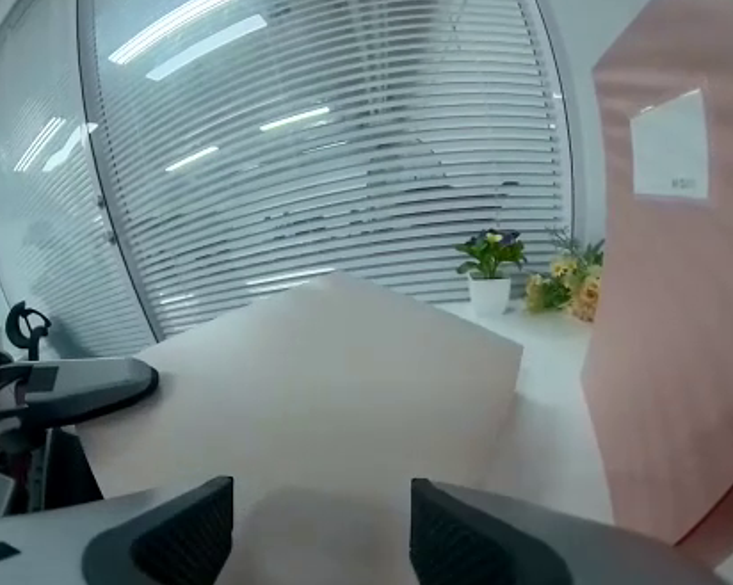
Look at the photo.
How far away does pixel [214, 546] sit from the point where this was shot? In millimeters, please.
That's 53 mm.
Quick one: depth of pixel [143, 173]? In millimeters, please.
Pixel [143, 173] sits about 529 mm away.
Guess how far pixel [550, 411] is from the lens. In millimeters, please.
238 mm or so.
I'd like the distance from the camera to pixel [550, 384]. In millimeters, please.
It's roughly 278 mm from the lens.
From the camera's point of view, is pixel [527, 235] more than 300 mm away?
yes
